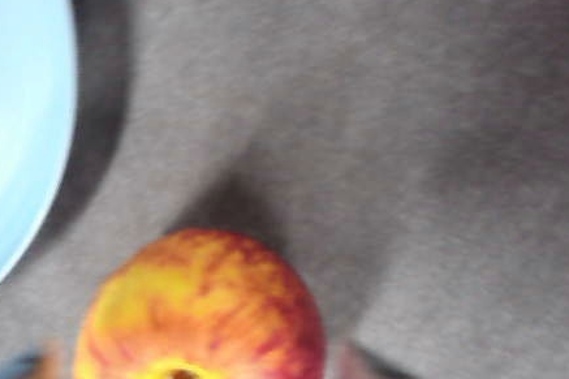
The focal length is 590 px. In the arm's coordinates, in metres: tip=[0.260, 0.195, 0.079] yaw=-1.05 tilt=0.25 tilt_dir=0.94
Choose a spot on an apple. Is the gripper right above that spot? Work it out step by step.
Apple: at (201, 365)
Where the gripper would land: (198, 355)
Error right in the picture ≈ 0.001 m
Error up in the picture ≈ -0.003 m
Picture right, in the arm's axes = (cos(yaw), sin(yaw)) = (cos(-1.05), sin(-1.05)) = (0.498, -0.867)
Picture up, in the arm's axes = (-sin(yaw), cos(yaw)) = (0.867, 0.498)
Move = error right × picture right + error up × picture up = 0.001 × (0.498, -0.867) + (-0.003) × (0.867, 0.498) = (-0.002, -0.002) m
Target = tip + move = (0.260, 0.195) + (-0.002, -0.002) = (0.258, 0.193) m
Distance to move = √((-0.002)² + (-0.002)²) = 0.003 m
Lined up (within 0.02 m)? 0.003 < 0.02, so yes
